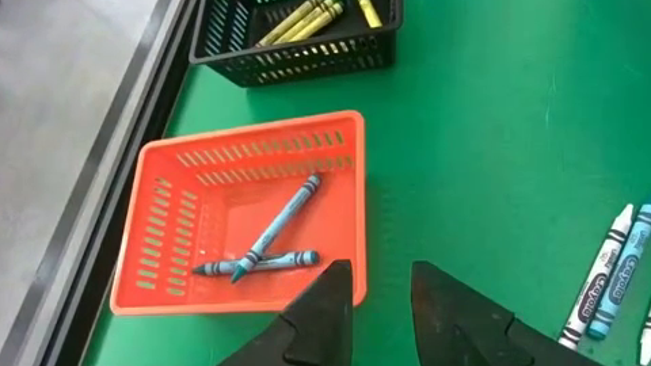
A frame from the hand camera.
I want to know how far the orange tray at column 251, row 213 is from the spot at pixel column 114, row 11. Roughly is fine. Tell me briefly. My estimate is 1997 mm.
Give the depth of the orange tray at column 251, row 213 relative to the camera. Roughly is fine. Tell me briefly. Close to 315 mm.
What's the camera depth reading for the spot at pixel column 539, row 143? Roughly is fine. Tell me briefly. The depth is 273 mm.
